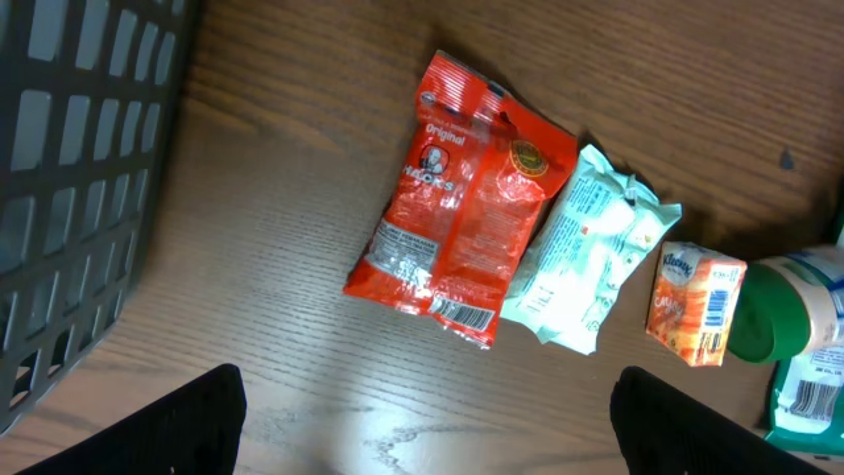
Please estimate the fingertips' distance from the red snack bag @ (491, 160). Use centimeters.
18.8 centimeters
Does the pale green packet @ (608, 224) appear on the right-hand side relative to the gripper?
Yes
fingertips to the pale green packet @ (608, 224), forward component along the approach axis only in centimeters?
18.8 centimeters
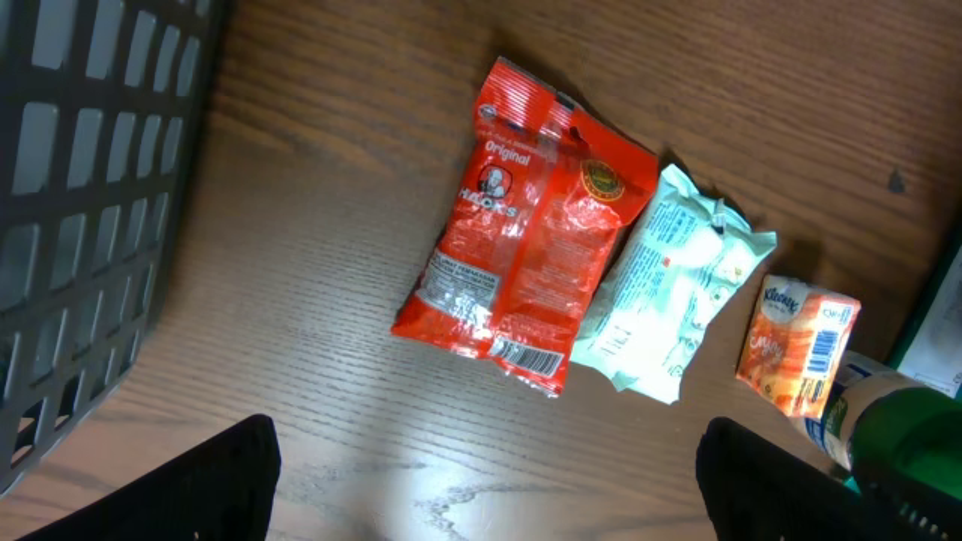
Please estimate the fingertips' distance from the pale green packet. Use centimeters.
22.8 centimeters
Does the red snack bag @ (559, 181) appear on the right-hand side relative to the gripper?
Yes
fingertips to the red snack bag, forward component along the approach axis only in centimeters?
18.4 centimeters
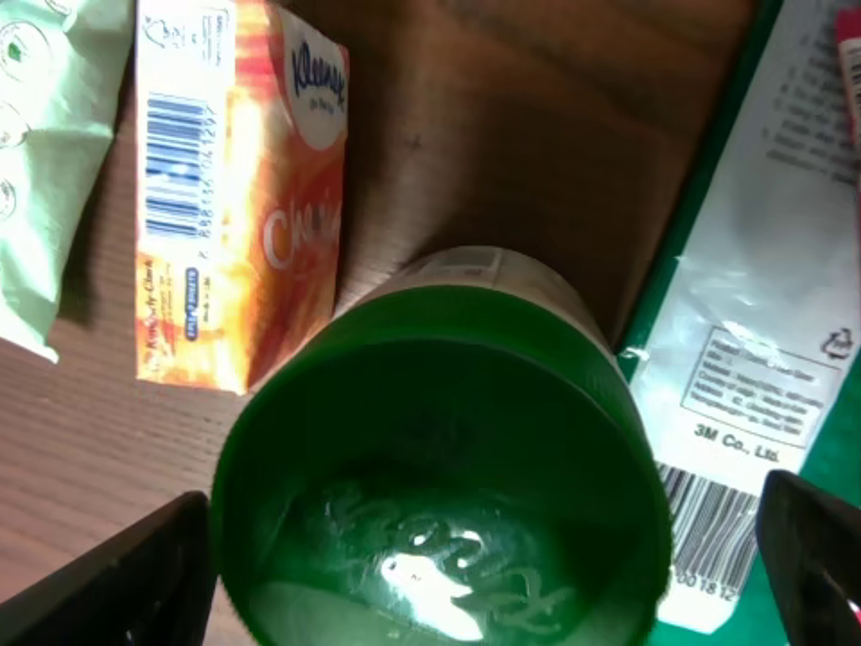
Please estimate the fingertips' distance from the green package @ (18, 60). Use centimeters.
14.1 centimeters
